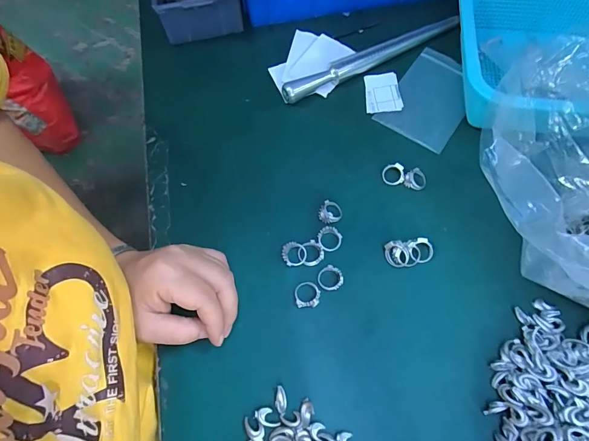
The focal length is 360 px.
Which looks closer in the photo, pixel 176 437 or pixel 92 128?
pixel 176 437

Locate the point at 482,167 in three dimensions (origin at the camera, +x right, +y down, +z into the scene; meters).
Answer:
(0.116, -0.033, 0.222)

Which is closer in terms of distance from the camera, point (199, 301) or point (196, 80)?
point (199, 301)

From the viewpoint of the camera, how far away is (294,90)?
1.249 feet

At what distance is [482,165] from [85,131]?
4.659 feet

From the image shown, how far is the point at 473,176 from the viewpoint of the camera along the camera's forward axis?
35.8cm

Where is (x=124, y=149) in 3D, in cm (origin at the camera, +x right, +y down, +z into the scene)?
(-58.3, -24.3, 123.7)

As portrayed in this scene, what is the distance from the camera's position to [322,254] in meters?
0.328

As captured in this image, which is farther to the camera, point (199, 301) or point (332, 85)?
point (332, 85)

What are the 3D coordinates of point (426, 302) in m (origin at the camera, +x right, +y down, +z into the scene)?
(0.116, 0.072, 0.317)

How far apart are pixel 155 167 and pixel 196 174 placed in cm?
4.4

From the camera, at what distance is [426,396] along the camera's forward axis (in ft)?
0.951

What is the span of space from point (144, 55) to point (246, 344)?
354 millimetres

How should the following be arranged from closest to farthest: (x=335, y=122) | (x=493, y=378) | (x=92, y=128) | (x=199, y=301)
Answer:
(x=199, y=301)
(x=493, y=378)
(x=335, y=122)
(x=92, y=128)

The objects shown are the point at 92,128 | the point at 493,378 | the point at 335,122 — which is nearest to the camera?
the point at 493,378

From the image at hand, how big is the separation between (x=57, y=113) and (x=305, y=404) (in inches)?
53.77

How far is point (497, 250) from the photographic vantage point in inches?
13.27

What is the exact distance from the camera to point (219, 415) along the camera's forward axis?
282 mm

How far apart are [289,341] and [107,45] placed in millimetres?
1708

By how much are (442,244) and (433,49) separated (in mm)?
235

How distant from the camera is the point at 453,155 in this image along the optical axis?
36.9cm

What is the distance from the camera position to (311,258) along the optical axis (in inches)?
12.86

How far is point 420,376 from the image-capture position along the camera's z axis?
0.295 metres
